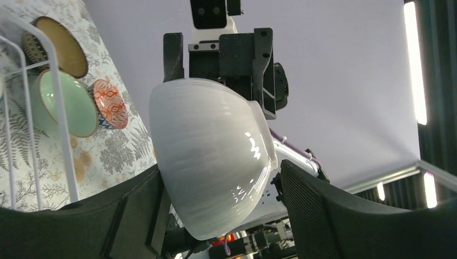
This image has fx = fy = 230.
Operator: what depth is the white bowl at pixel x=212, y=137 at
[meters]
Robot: 0.112
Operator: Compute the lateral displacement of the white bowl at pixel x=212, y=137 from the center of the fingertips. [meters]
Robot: 0.006 left
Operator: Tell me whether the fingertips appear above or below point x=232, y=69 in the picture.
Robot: below
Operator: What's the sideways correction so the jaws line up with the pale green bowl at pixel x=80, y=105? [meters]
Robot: 0.277 left
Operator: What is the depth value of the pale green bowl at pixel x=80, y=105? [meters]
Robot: 0.427
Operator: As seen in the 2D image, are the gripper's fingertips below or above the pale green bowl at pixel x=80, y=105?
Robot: below
